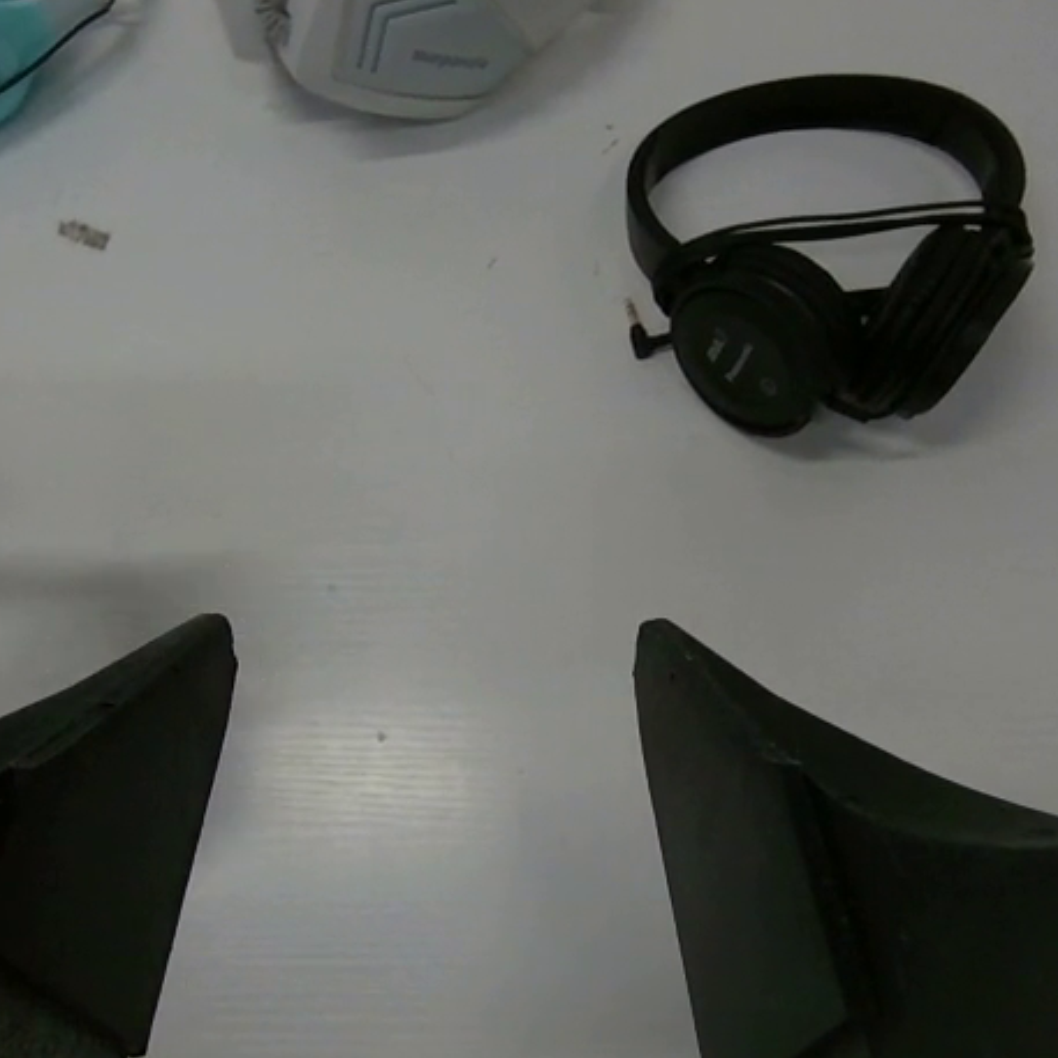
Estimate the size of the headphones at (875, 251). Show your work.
True span ≈ 13.8 cm
Edges: (637, 261), (1032, 246)
Span in the image = √((1032 − 637)² + (261 − 246)²) = 395 px
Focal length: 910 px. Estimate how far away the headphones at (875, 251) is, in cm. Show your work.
Distance from the camera = focal length × true span ÷ span in the image = 910 × 13.8 ÷ 395 = 31.8 cm
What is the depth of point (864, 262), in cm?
37.1
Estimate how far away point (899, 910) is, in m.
0.059
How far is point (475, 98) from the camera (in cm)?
41.9
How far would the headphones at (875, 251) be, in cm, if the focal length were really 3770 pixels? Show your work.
Distance from the camera = focal length × true span ÷ span in the image = 3770 × 13.8 ÷ 395 = 131.7 cm
